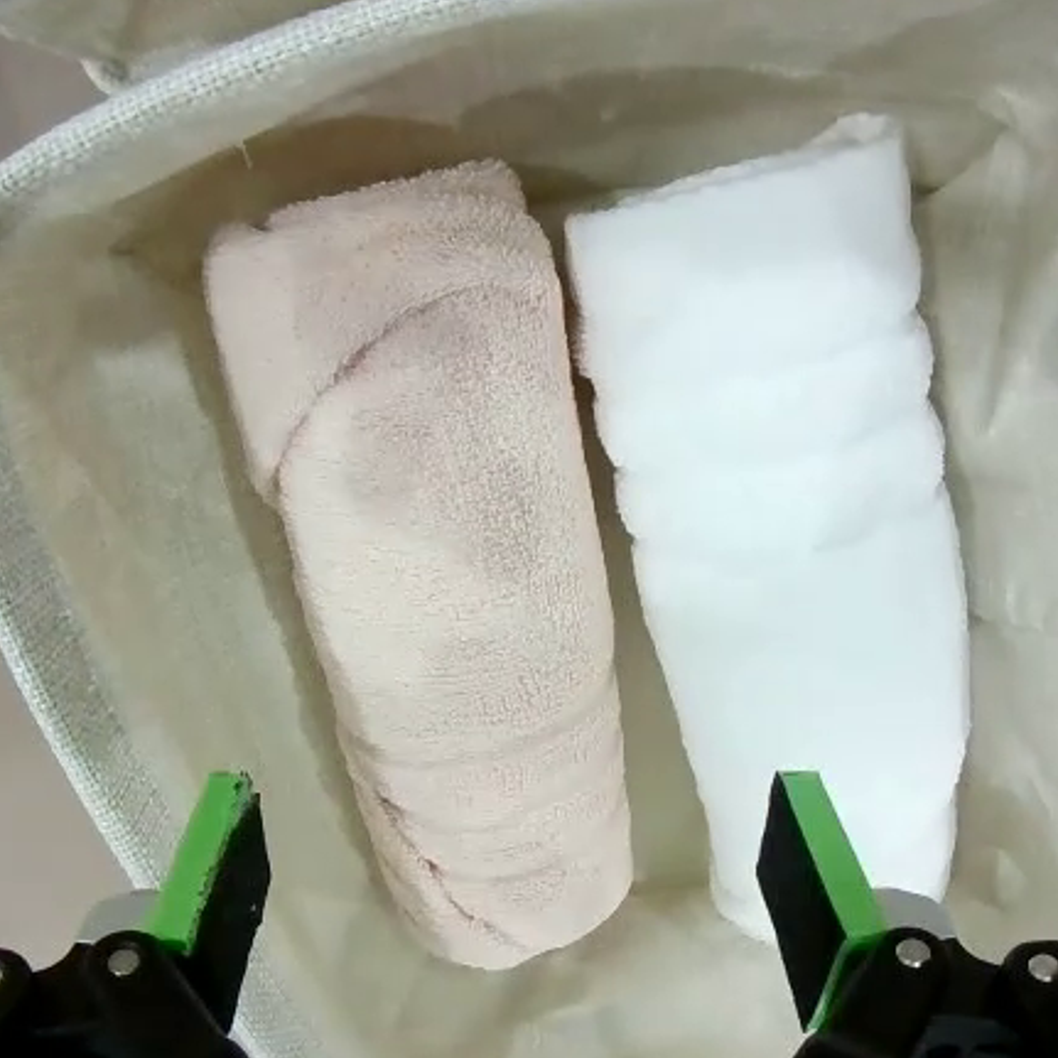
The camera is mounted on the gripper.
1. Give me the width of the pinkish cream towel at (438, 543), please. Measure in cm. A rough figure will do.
7 centimeters
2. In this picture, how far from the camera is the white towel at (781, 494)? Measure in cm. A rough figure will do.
17 centimeters
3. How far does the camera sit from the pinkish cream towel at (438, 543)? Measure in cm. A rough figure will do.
18 centimeters
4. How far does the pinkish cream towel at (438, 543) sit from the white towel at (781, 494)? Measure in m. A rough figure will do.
0.07 meters
